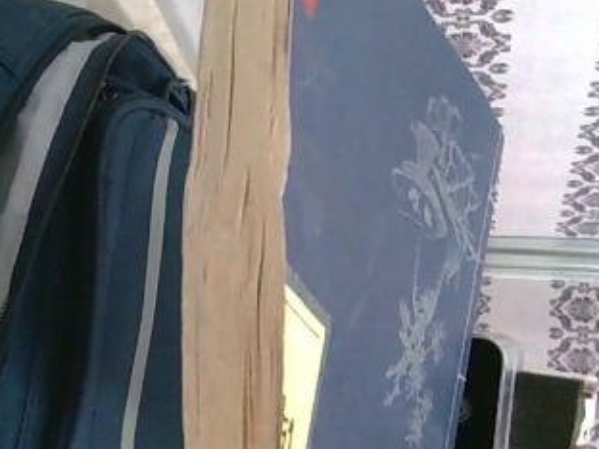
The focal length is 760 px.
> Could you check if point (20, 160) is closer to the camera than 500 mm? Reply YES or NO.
YES
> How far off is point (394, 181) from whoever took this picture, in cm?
15.1 cm or so.
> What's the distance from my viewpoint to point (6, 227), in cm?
Point (6, 227) sits about 25.4 cm away.
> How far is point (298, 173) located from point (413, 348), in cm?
~6.0 cm
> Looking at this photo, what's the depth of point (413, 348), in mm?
The camera is 161 mm from point (413, 348).
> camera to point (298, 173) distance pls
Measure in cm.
Somewhere near 11.8 cm.
